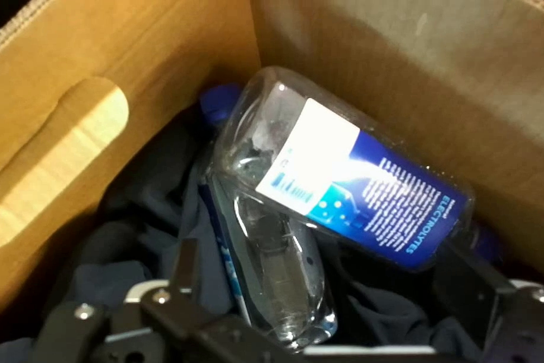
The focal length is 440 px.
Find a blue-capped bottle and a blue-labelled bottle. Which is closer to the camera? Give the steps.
Blue-capped bottle: at (306, 153), depth ≈ 20.2 cm
Blue-labelled bottle: at (267, 242), depth ≈ 26.6 cm
Comparison: 20.2 < 26.6
Closer to the camera: blue-capped bottle
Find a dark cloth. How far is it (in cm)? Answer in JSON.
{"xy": [154, 214], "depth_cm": 26.9}
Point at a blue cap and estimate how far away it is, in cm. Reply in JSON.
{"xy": [220, 98], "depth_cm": 27.9}
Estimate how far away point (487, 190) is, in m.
0.246
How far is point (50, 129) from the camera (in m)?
0.210
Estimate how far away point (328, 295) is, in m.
0.281
